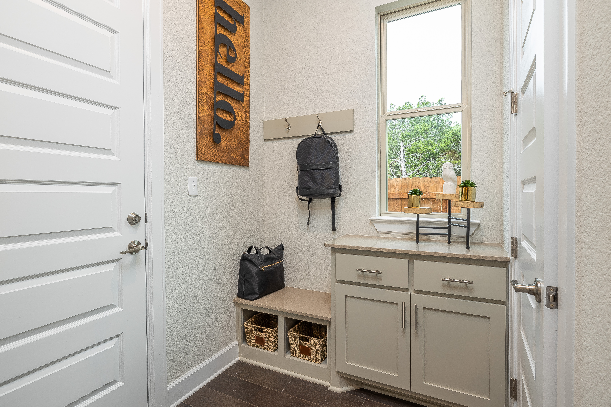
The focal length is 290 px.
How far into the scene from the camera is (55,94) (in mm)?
1099

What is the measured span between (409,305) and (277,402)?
920mm

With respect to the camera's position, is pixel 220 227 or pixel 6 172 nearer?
pixel 6 172

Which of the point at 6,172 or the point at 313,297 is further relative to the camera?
the point at 313,297

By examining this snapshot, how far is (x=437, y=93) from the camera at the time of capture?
2.00 metres

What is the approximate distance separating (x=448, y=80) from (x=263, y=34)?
1563mm

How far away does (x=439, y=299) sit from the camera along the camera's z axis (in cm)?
149

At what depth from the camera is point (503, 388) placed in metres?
1.37

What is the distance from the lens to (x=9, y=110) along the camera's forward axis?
98 cm

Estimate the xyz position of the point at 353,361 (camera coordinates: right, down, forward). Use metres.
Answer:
(0.28, 0.93, 1.69)

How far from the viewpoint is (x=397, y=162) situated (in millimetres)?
2122

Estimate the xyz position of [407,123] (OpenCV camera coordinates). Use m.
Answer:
(0.74, -0.58, 2.08)

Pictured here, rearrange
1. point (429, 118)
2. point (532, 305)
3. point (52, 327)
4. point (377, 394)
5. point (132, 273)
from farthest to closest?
point (429, 118) > point (377, 394) > point (132, 273) > point (52, 327) > point (532, 305)

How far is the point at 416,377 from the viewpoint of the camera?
1.54m

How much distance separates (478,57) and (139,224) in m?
2.21

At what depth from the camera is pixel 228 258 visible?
2031 millimetres

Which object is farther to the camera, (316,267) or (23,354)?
(316,267)

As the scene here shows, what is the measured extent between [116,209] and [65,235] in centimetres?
21

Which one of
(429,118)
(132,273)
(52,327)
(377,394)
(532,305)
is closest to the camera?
(532,305)

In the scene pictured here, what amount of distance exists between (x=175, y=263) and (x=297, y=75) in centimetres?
170

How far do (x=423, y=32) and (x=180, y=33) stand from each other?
1627 millimetres

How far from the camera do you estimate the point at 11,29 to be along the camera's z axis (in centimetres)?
98

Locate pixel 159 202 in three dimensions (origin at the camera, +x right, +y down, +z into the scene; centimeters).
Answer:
(-76, -1, 150)
